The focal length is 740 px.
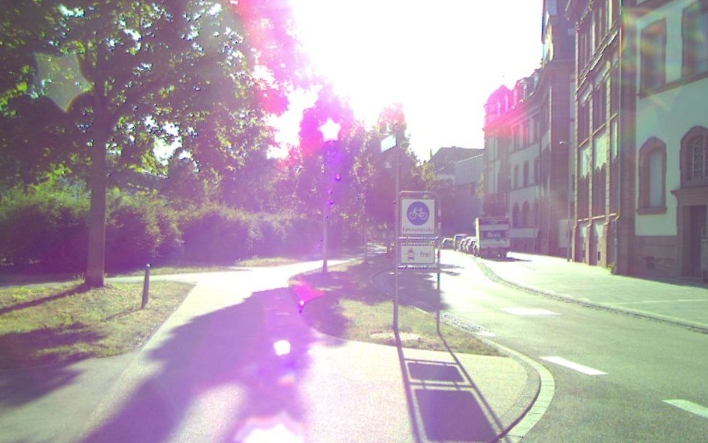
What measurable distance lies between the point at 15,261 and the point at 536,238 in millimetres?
57004

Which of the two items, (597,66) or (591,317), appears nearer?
(591,317)

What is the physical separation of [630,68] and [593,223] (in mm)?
11468

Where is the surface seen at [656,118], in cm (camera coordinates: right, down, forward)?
(1112, -366, 2768)

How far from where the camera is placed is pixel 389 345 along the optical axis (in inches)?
378

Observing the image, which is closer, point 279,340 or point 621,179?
point 279,340

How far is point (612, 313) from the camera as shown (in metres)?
14.5

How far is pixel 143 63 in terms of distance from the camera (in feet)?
57.0

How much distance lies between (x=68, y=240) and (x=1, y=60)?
435 inches

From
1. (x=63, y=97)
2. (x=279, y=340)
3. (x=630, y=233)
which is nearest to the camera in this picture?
(x=279, y=340)

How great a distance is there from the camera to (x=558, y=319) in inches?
525

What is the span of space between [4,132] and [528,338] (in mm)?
10743

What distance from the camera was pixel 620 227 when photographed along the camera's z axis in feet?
96.7

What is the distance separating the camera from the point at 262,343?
8.70 metres

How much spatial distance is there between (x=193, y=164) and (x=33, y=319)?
9.00 metres

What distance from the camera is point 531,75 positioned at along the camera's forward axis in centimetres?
7554

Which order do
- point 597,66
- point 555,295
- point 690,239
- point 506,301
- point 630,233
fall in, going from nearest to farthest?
point 506,301 → point 555,295 → point 690,239 → point 630,233 → point 597,66

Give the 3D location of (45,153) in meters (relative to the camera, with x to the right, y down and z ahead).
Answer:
(-7.09, -1.51, 16.66)

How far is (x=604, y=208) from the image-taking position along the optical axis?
35302mm

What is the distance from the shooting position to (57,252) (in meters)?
22.5

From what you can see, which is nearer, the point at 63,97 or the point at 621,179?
the point at 63,97

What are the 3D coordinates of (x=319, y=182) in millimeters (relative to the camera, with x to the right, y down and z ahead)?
(-1228, -1317, 25838)

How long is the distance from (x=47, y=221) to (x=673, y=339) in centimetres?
1794
